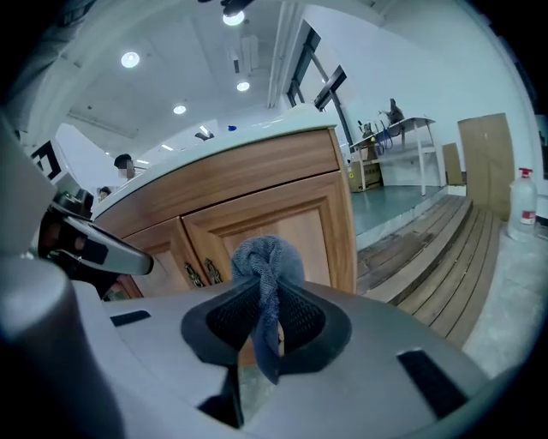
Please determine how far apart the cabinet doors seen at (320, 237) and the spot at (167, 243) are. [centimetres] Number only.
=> 27.4
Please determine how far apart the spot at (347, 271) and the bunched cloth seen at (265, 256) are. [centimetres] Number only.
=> 21.3
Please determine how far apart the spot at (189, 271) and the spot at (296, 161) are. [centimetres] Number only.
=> 26.2
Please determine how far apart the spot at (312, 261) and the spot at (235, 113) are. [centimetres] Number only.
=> 741.7
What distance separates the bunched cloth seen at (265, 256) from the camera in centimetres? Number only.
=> 11.0
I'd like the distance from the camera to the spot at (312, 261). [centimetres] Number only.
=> 22.6
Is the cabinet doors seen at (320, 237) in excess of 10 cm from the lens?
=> yes
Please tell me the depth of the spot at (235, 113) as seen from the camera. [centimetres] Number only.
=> 530.3
